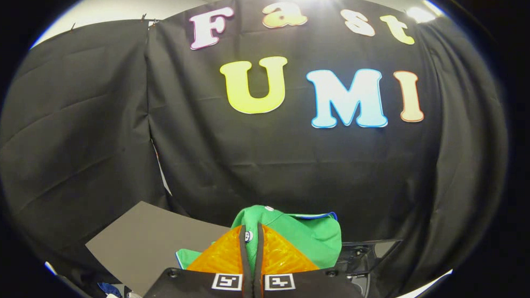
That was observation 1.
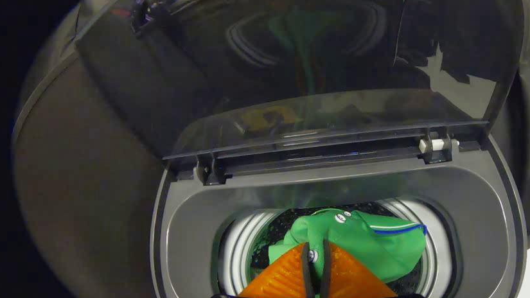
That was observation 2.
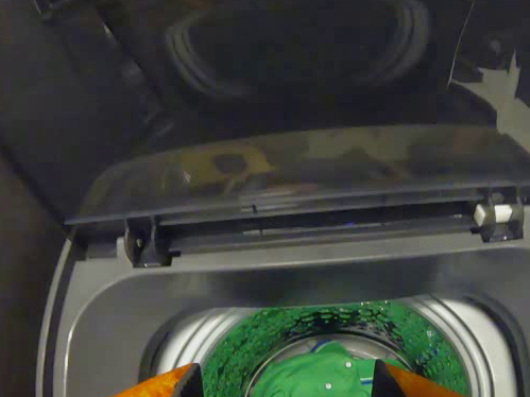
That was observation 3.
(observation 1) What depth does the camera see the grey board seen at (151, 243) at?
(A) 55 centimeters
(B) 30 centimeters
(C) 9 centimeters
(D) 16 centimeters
(B)
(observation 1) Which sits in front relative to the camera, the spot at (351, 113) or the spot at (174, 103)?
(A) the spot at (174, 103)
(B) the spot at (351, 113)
(B)
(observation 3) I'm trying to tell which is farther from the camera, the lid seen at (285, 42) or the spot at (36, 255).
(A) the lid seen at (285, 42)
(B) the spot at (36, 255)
(B)
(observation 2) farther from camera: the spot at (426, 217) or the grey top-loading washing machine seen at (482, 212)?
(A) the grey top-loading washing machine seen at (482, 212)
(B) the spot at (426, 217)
(B)
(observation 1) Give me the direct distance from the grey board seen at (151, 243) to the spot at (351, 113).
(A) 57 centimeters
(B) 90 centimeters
(B)
